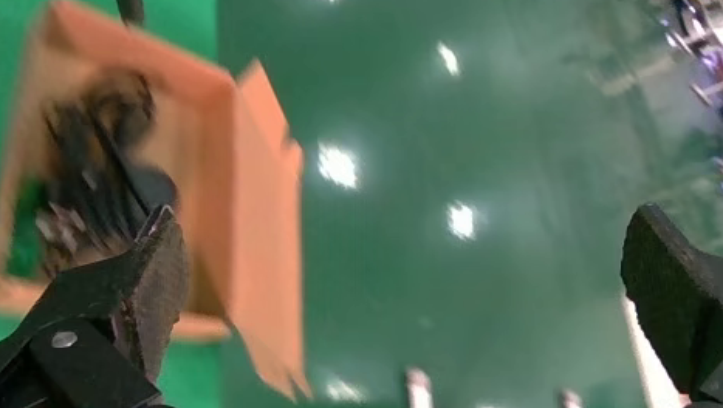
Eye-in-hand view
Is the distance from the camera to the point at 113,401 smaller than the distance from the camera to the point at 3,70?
Yep
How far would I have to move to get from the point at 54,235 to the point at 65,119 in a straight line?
9.9 centimeters
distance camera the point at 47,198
51.7 centimeters
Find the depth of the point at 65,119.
54.4 centimeters
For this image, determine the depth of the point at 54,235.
50.9 centimeters
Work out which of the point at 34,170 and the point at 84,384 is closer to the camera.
The point at 84,384
